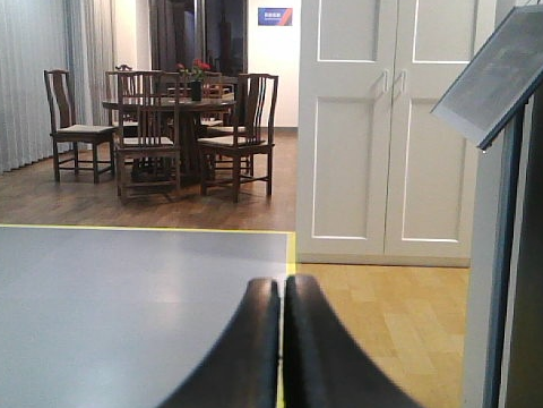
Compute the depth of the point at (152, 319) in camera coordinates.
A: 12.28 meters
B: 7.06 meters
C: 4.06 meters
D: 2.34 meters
D
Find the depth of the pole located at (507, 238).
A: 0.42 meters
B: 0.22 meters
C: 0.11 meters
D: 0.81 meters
D
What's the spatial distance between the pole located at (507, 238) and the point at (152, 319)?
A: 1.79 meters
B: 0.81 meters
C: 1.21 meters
A
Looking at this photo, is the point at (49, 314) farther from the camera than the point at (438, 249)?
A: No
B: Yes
A
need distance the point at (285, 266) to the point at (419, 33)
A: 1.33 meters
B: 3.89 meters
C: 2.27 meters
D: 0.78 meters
A
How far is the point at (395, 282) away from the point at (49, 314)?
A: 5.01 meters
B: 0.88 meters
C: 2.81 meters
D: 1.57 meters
D
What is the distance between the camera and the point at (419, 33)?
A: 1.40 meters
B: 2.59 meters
B
